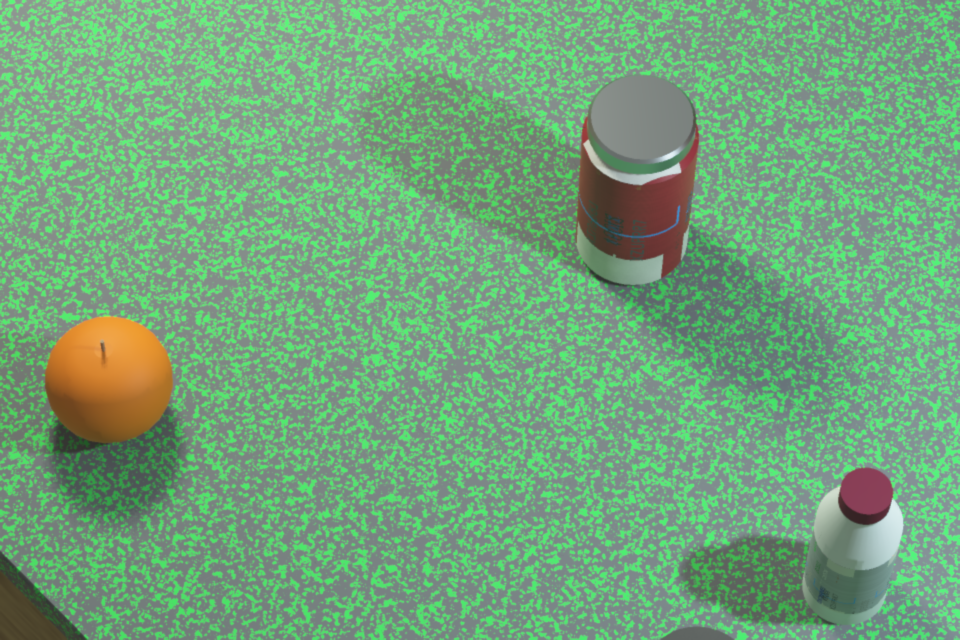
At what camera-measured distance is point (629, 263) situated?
2002mm

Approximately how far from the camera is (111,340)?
6.315ft

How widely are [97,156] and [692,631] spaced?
1.666 feet

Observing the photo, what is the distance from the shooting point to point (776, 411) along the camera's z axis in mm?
1984

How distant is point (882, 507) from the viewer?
1.812m

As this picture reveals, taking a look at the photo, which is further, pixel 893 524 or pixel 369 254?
pixel 369 254

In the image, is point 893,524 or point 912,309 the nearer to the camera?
point 893,524

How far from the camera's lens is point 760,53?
212.4 cm

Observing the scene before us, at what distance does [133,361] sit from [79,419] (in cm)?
4.8

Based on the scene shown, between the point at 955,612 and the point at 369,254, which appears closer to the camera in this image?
the point at 955,612

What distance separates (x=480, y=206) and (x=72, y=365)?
0.978 feet

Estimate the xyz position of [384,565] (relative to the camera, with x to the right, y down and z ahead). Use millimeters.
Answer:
(-57, 147, 1928)

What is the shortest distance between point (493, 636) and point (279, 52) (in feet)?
1.464

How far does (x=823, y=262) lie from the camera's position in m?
2.040

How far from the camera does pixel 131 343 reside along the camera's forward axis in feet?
6.320

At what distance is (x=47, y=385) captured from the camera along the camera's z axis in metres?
1.936

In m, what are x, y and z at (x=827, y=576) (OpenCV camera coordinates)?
(0.202, 0.149, 1.868)

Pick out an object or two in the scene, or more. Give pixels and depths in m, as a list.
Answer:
- jar (636, 179): 1.925 m
